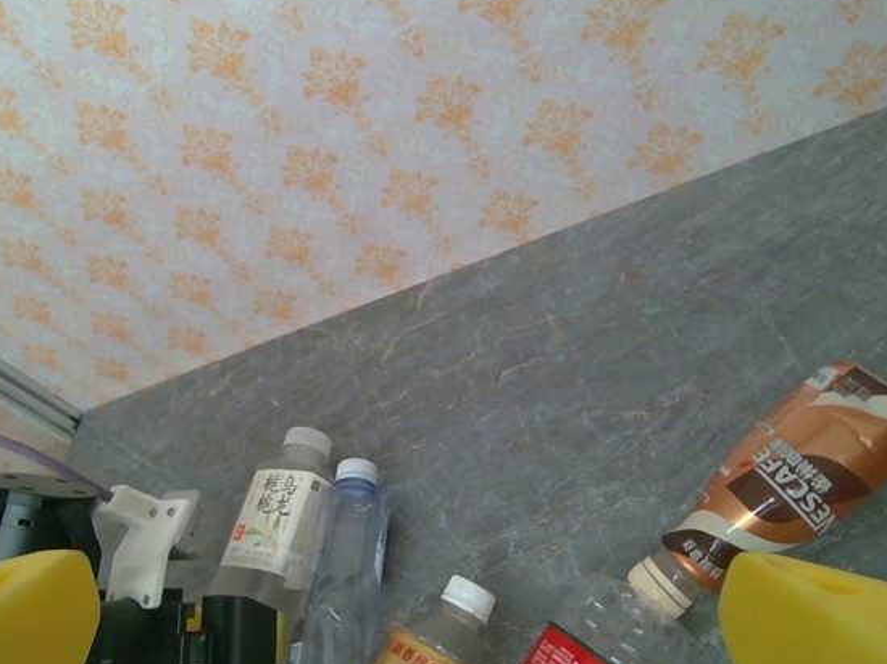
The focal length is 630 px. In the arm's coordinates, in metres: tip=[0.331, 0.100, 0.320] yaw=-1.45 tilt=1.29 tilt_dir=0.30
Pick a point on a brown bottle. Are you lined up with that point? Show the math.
Brown bottle: pixel (803, 463)
Going straight down, the gripper lands: below the picture
Error right in the picture ≈ 0.079 m
Error up in the picture ≈ 0.135 m
Picture right, in the arm's axes = (cos(yaw), sin(yaw)) = (cos(-1.45), sin(-1.45)) = (0.121, -0.993)
Picture up, in the arm's axes = (-sin(yaw), cos(yaw)) = (0.993, 0.121)
Move = error right · picture right + error up · picture up = 0.079 · (0.121, -0.993) + 0.135 · (0.993, 0.121) = (0.144, -0.062) m
Target = tip + move = (0.331, 0.100) + (0.144, -0.062) = (0.475, 0.038) m
Length of the move = √(0.144² + (-0.062)²) = 0.157 m
Lined up (within 0.02 m)? 0.157 ≥ 0.02, so no
